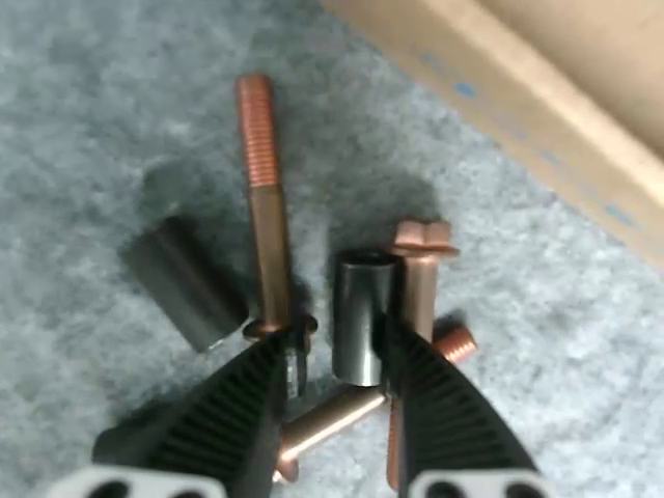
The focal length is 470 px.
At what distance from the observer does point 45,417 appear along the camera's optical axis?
14.3cm

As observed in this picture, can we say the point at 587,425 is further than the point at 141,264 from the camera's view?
Yes

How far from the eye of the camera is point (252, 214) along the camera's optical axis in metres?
0.123

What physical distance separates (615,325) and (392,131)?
8.6 cm

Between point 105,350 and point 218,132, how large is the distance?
0.237 ft

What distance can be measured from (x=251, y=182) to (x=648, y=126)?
104 mm

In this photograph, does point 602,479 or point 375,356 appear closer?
point 375,356

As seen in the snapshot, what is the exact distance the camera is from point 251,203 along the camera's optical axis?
12.1 cm

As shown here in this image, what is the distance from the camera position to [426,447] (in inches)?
3.30

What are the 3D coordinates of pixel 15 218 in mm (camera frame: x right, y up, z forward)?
(-90, 9, 129)

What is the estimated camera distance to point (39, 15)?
11.7cm

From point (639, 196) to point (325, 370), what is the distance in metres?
0.094

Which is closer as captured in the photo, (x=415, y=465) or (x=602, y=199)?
(x=415, y=465)

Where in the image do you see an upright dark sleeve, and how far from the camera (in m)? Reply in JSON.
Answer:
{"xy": [363, 316], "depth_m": 0.120}

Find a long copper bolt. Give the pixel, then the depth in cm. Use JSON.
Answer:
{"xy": [265, 208], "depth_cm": 12.1}

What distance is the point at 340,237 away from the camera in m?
0.131

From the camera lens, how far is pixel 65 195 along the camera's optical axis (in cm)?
12.7

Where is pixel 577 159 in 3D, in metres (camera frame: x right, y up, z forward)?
(0.044, 0.017, 0.089)

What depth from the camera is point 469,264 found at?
0.133m

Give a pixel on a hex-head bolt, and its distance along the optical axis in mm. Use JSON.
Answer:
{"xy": [419, 273], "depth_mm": 123}
